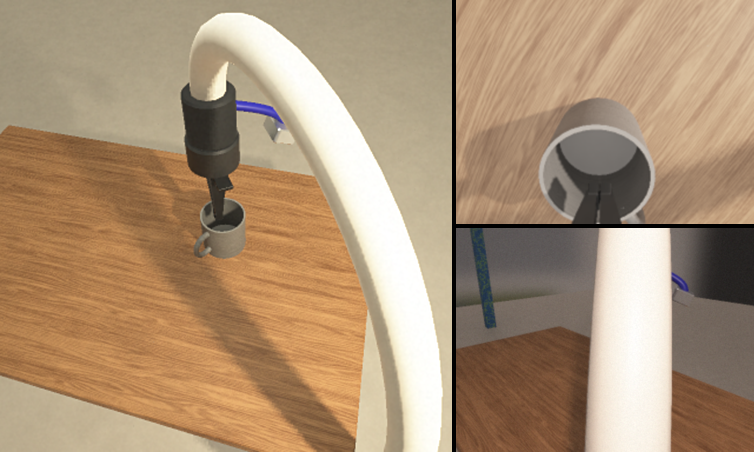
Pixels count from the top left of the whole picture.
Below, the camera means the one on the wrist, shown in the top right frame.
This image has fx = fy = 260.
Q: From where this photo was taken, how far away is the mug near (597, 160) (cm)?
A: Estimated at 25.4 cm.
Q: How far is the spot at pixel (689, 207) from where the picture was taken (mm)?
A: Around 275 mm.
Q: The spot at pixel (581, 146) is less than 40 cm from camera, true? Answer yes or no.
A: yes
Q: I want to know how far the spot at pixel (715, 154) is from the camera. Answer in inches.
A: The camera is 10.1 in from the spot at pixel (715, 154).
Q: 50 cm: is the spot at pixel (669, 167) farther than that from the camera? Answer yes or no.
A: no
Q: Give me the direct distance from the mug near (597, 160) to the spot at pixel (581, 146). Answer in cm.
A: About 2.1 cm.
